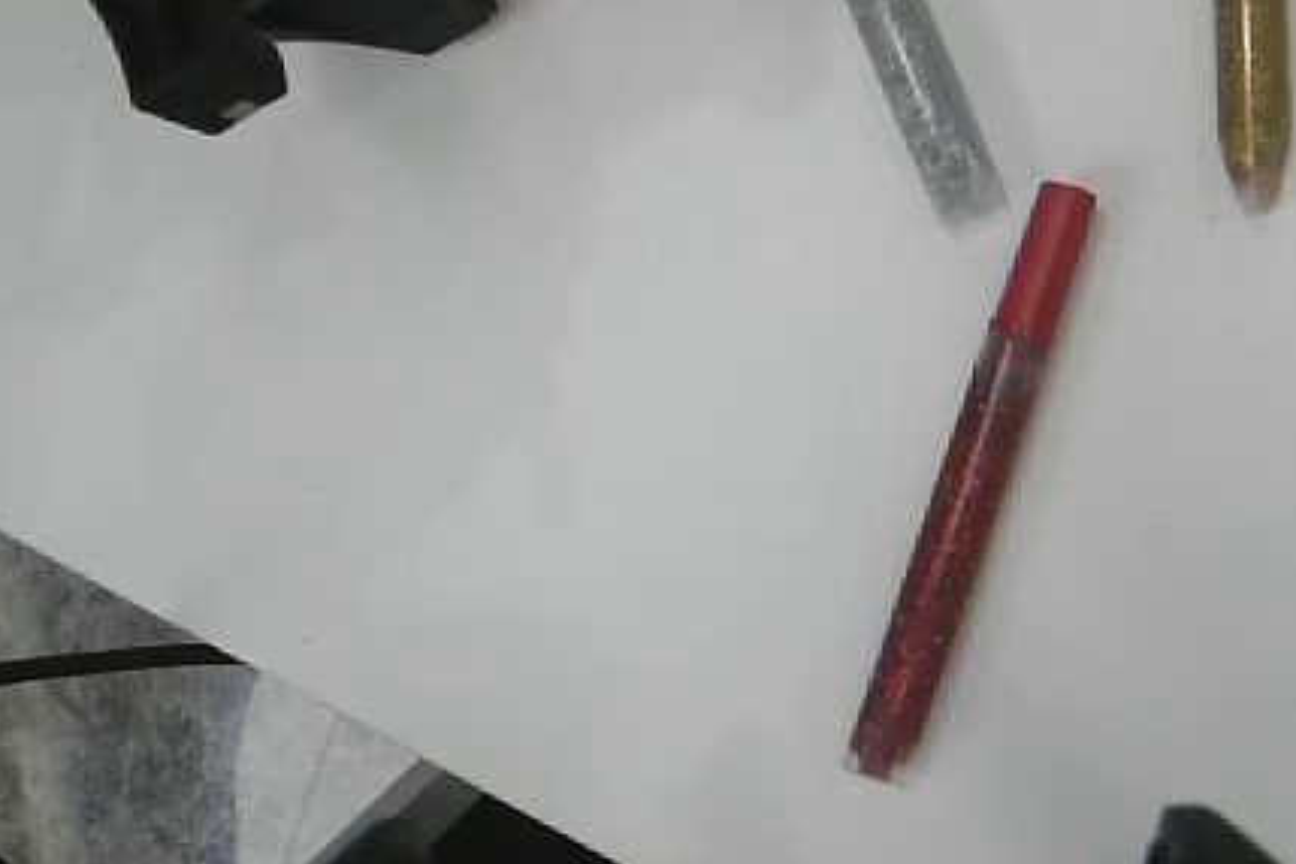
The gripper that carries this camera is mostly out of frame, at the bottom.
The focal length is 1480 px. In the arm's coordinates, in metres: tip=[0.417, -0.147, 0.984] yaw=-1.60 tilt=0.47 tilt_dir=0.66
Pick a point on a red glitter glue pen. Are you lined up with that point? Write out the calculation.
Red glitter glue pen: at (1004, 391)
Where the gripper would land: (1051, 596)
Gap right in the image ~ -0.008 m
Gap up in the image ~ 0.043 m
Image right, in the arm's axes = (cos(yaw), sin(yaw)) = (cos(-1.60), sin(-1.60)) = (-0.029, -1.000)
Image up, in the arm's axes = (-sin(yaw), cos(yaw)) = (1.000, -0.029)
Move = gap right * image right + gap up * image up = -0.008 * (-0.029, -1.000) + 0.043 * (1.000, -0.029) = (0.043, 0.007) m
Goal = tip + move = (0.417, -0.147) + (0.043, 0.007) = (0.460, -0.140) m
Distance to move = sqrt(0.043**2 + 0.007**2) = 0.044 m
Lined up (within 0.02 m)? 0.044 >= 0.02, so no
